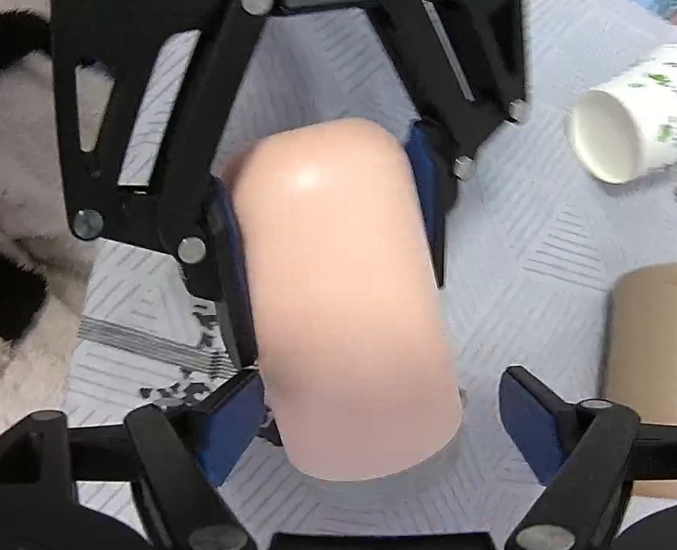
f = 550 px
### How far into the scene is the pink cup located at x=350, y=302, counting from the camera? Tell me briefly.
The camera sees the pink cup located at x=350, y=302 at a depth of 5.6 in.

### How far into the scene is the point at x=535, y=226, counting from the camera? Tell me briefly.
The camera sees the point at x=535, y=226 at a depth of 10.0 in.

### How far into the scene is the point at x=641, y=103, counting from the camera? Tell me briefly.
The camera sees the point at x=641, y=103 at a depth of 9.1 in.

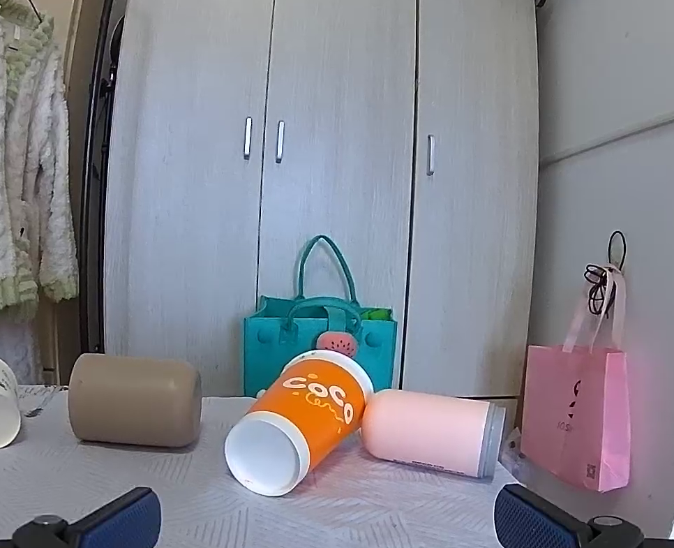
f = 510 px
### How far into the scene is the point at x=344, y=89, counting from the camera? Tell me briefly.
The camera sees the point at x=344, y=89 at a depth of 44.5 in.

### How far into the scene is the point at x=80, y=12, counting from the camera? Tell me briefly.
The camera sees the point at x=80, y=12 at a depth of 43.4 in.

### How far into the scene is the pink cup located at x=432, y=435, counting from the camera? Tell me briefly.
The camera sees the pink cup located at x=432, y=435 at a depth of 14.7 in.

